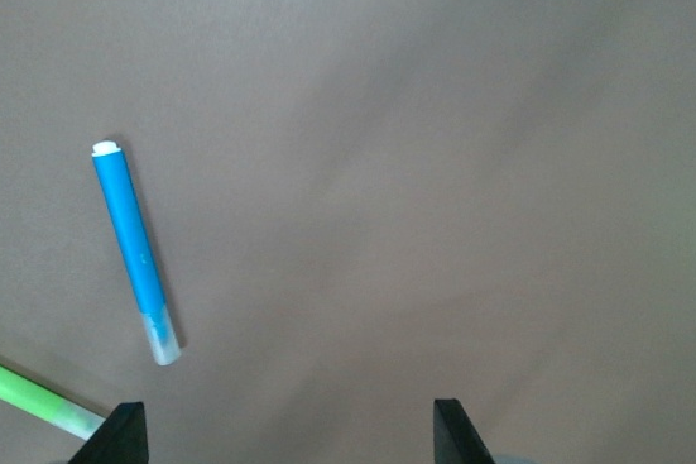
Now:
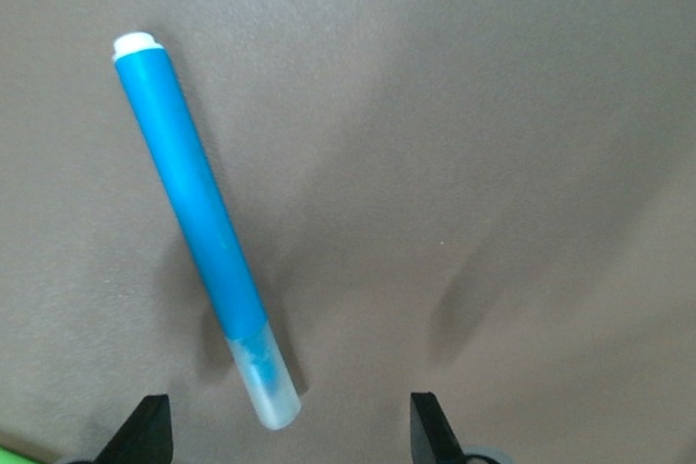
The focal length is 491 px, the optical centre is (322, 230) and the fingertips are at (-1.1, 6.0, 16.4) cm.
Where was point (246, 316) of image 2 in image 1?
[153, 301]
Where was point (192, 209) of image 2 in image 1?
[129, 246]
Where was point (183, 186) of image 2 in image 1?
[126, 234]
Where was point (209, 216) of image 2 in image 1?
[138, 247]
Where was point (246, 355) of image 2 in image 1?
[150, 322]
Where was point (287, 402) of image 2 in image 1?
[172, 351]
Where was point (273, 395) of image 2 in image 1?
[164, 346]
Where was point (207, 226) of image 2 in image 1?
[136, 253]
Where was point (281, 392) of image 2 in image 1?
[169, 345]
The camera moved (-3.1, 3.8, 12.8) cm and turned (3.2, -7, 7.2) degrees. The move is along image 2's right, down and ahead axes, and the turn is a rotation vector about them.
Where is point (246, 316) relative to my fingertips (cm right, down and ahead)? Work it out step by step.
Match in image 1: (153, 301)
Lens distortion: small
Corrected for the turn = (153, 301) rotated by (-3.2, 7, -7.2) degrees = (228, 343)
Disparity in y = 343 - 316 = 27 px
Pixels from centre = 343 - 230 = 113 px
Depth = (focal length × move down - pixels from centre × move ahead) / disparity = (491 × 3.8 - 113 × 12.8) / 27 = (1865.8 - 1446.4) / 27 = 419.4 / 27 = 15.5 cm
Right of the camera = (x - centre x) × depth / focal length = (246 - 322) × 15.5 / 491 = -2.4 cm
Down from the camera = (y - centre y) × depth / focal length = (316 - 230) × 15.5 / 491 = 2.7 cm
From the fingertips = (right, down, depth) - fingertips = (-2.4, 2.7, 15.5) - (-1.1, 6.0, 16.4) = (-1.3, -3.3, -0.9) cm
Between the fingers? no
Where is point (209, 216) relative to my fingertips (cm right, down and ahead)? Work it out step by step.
Match in image 1: (138, 247)
Lens distortion: small
Corrected for the turn = (138, 247) rotated by (-3.2, 7, -7.2) degrees = (208, 292)
Disparity in y = 292 - 216 = 76 px
Pixels from centre = 292 - 230 = 62 px
Depth = (focal length × move down - pixels from centre × move ahead) / disparity = (491 × 3.8 - 62 × 12.8) / 76 = (1865.8 - 793.6) / 76 = 1072.2 / 76 = 14.1 cm
Right of the camera = (x - centre x) × depth / focal length = (209 - 322) × 14.1 / 491 = -3.2 cm
Down from the camera = (y - centre y) × depth / focal length = (216 - 230) × 14.1 / 491 = -0.4 cm
From the fingertips = (right, down, depth) - fingertips = (-3.2, -0.4, 14.1) - (-1.1, 6.0, 16.4) = (-2.1, -6.4, -2.3) cm
Between the fingers? no
